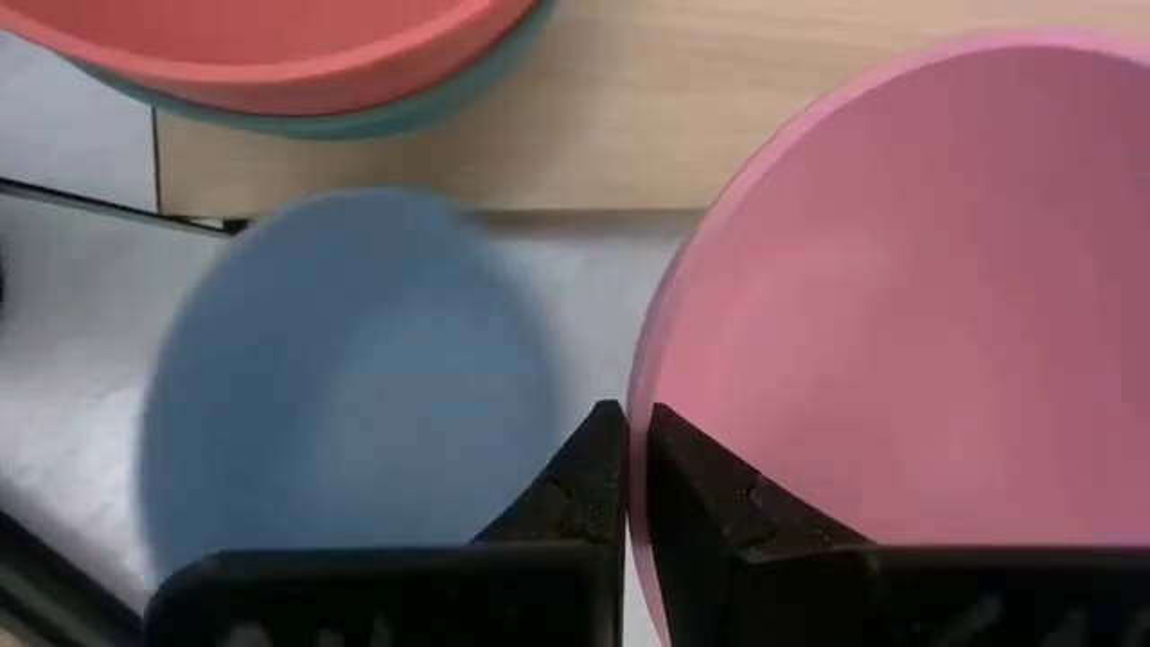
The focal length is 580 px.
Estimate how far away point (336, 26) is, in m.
0.196
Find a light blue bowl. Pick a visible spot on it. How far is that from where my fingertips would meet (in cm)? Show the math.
Where the fingertips would meet: at (634, 431), depth: about 11.0 cm
Light blue bowl: at (353, 430), depth: about 23.3 cm
Ahead = object depth - fingertip depth = 23.3 - 11.0 = 12.3 cm
Right of the fingertips: about -10.1 cm
Down from the fingertips: about 2.2 cm
Distance = sqrt(ahead^2 + right^2 + down^2) = sqrt(12.3^2 + (-10.1)^2 + 2.2^2) = 16.1 cm
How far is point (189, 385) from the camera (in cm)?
19.9
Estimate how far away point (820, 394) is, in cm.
13.7
